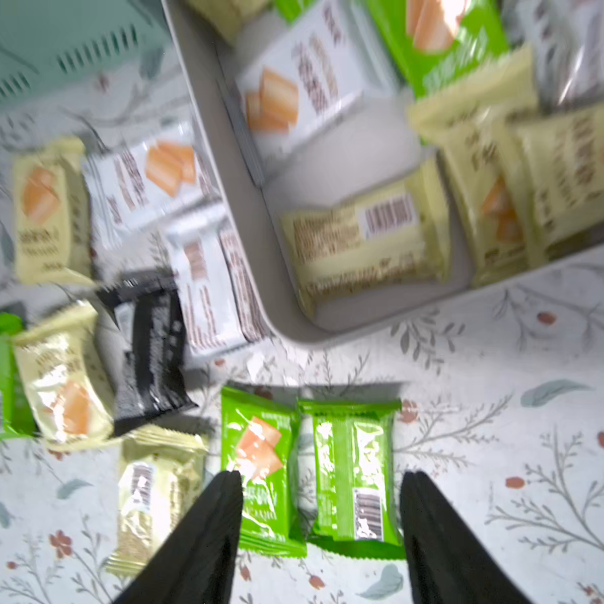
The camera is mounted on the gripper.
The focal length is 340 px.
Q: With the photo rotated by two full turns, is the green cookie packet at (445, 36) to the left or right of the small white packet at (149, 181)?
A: right
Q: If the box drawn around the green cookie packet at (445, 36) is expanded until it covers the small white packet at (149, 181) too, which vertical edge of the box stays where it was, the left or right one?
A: right
